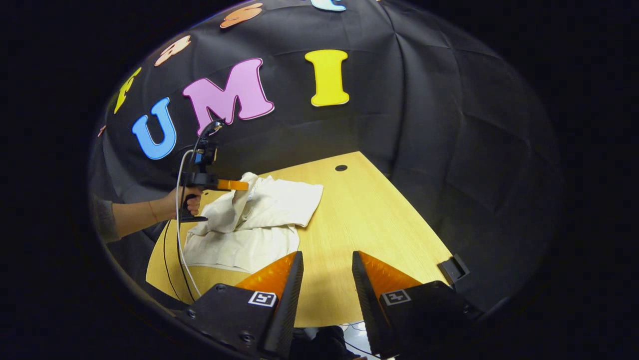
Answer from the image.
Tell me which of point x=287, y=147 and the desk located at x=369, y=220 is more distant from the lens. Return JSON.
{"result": "point x=287, y=147"}

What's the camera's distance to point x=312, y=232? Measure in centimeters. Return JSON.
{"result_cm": 42.9}

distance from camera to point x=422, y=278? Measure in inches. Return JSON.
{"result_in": 9.3}

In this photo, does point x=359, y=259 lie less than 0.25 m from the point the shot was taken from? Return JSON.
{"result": true}

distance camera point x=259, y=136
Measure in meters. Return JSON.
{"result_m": 0.645}

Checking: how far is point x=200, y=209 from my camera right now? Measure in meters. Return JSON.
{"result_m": 0.631}

